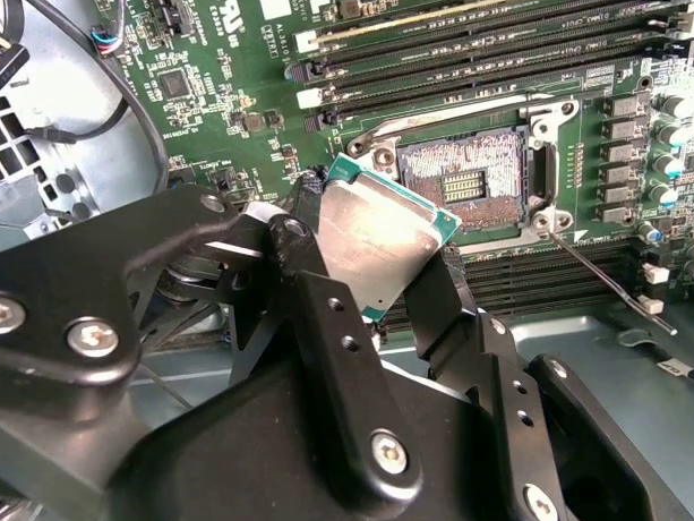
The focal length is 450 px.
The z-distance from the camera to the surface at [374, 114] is 7.8 in.
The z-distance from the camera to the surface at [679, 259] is 9.2 in.
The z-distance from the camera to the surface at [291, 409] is 2.8 in.
